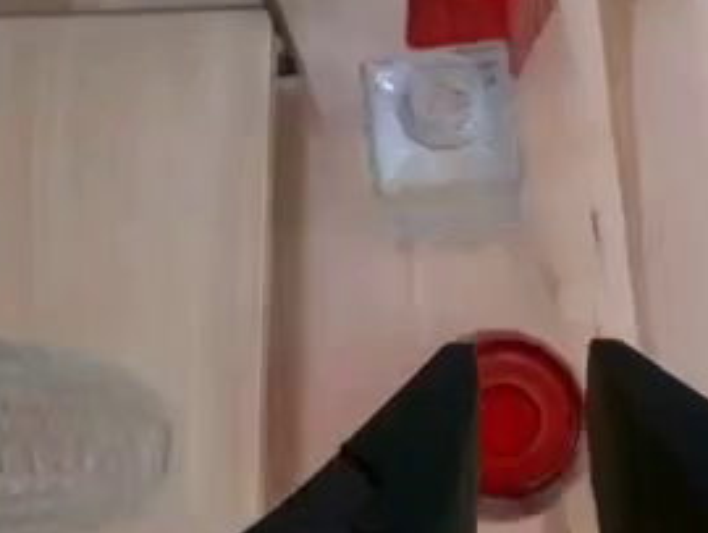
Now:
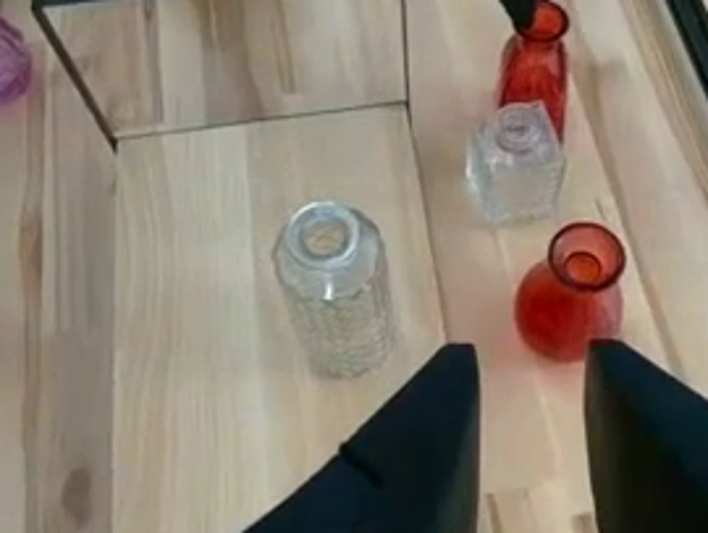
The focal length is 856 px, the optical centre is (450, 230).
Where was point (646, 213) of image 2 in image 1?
[673, 249]
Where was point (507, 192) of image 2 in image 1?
[427, 209]
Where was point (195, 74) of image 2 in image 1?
out of view
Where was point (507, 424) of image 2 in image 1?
out of view
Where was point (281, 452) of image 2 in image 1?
out of view
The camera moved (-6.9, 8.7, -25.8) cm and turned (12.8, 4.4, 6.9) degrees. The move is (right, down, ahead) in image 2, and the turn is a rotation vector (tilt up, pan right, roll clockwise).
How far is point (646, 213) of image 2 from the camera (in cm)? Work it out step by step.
Match in image 1: (673, 249)
Lens distortion: small
Without the rotation = (673, 249) rotated by (-12.8, -4.4, -6.9) degrees = (621, 418)
Disparity in y = 418 - 213 = 205 px
Pixels from centre = 418 - 230 = 188 px
Depth = (focal length · move down - pixels from centre · move ahead) / disparity = (856 · 8.7 - 188 · (-25.8)) / 205 = (7447.2 - (-4850.4)) / 205 = 12297.6 / 205 = 60.0 cm
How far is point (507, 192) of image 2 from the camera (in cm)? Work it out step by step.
Match in image 1: (427, 209)
Lens distortion: small
Without the rotation = (427, 209) rotated by (-12.8, -4.4, -6.9) degrees = (369, 410)
Disparity in y = 410 - 192 = 218 px
Pixels from centre = 410 - 230 = 180 px
Depth = (focal length · move down - pixels from centre · move ahead) / disparity = (856 · 8.7 - 180 · (-25.8)) / 218 = (7447.2 - (-4644)) / 218 = 12091.2 / 218 = 55.5 cm
